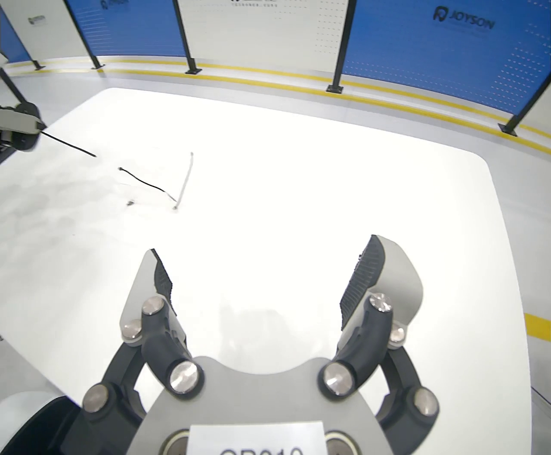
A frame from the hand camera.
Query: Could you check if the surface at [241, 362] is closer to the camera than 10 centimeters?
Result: No
